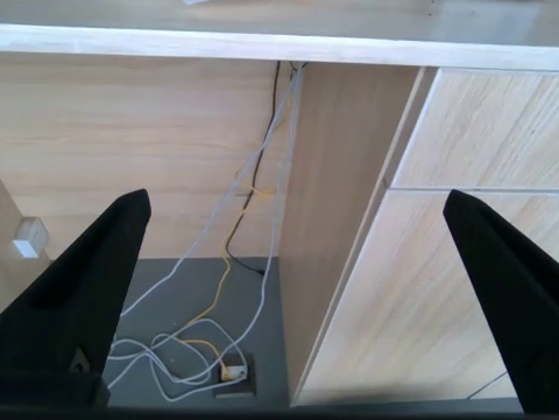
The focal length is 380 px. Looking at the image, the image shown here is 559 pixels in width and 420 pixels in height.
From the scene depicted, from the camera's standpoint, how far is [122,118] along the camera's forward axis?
84.3 centimetres

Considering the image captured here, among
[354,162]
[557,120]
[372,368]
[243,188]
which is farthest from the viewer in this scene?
[243,188]

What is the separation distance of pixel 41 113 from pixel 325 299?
2.326ft

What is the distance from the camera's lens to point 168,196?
1023mm

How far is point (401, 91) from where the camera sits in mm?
332

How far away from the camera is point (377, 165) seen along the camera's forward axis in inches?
15.22

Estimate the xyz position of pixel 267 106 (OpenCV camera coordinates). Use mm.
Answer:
(-25, -222, 845)

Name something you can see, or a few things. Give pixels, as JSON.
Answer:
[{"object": "floor cables", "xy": [191, 338]}]

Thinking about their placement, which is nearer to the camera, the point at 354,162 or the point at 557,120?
the point at 557,120

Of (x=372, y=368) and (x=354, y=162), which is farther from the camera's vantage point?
(x=372, y=368)

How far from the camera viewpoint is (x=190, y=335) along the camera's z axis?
1062mm

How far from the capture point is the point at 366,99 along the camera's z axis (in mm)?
425

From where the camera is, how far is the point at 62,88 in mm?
784

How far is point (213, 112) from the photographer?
0.847 metres

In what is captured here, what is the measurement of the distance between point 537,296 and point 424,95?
0.792 ft

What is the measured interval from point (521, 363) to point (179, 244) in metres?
1.131

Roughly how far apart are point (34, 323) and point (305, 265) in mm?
698

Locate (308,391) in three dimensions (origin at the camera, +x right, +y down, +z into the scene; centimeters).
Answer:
(6.1, 38.2, 81.2)
